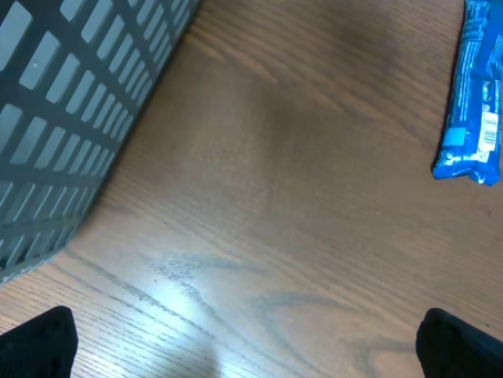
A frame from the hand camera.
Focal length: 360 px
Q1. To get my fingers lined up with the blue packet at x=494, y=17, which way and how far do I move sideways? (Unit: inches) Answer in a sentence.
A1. In the left-right direction, the blue packet at x=494, y=17 is displaced from the claw by 9.8 inches right.

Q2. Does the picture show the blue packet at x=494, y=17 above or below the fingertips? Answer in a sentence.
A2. The blue packet at x=494, y=17 appears above the fingertips in the picture.

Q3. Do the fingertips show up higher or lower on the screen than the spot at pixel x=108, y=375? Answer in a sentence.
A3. In the shot, the fingertips appear higher than the spot at pixel x=108, y=375.

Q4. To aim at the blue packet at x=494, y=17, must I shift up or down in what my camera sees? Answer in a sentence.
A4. In the camera picture, the jaws need to travel toward the blue packet at x=494, y=17 by going up.

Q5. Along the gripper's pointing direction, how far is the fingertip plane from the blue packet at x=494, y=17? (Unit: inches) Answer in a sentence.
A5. The along-axis distance from the fingertips to the blue packet at x=494, y=17 works out to 13.0 inches.

